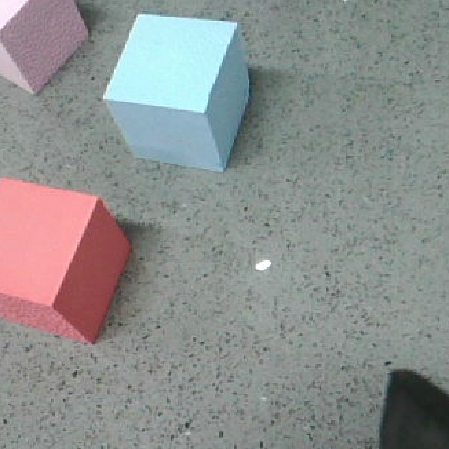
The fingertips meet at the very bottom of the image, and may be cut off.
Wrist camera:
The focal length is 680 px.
Q: I need to line up with the red cube. How far sideways?
(A) right by 7 centimeters (B) left by 7 centimeters
A: B
Q: how far r the fingers from the block @ x=178, y=90
(A) 44 centimeters (B) 27 centimeters
A: B
Q: How far should I advance the hand so its fingertips are level with the red cube?
(A) 13 centimeters (B) 55 centimeters (C) 21 centimeters (D) 34 centimeters
A: C
